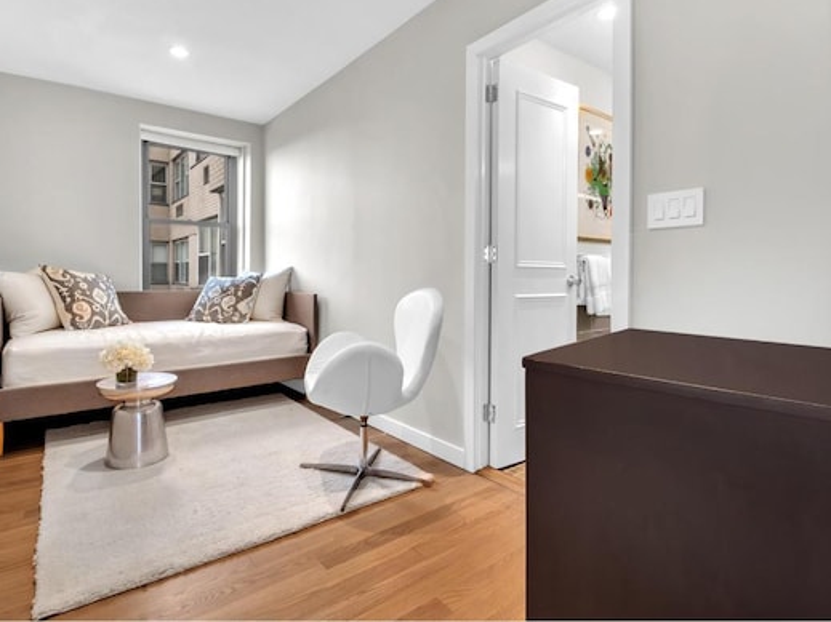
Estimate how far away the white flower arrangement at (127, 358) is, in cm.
230.3
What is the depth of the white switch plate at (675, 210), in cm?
149.1
